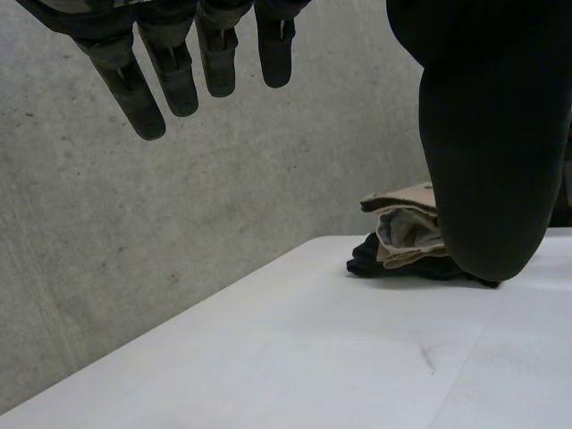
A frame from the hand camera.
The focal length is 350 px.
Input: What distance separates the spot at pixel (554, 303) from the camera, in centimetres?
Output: Close to 41 cm.
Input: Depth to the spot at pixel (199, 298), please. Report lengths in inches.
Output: The camera is 30 in from the spot at pixel (199, 298).
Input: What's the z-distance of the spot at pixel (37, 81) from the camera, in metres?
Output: Estimated at 0.57 m.
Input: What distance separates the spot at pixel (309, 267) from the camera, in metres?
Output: Roughly 0.77 m.
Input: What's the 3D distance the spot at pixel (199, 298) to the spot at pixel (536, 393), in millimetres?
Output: 610 mm or so.
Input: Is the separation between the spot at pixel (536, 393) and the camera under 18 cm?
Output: No.
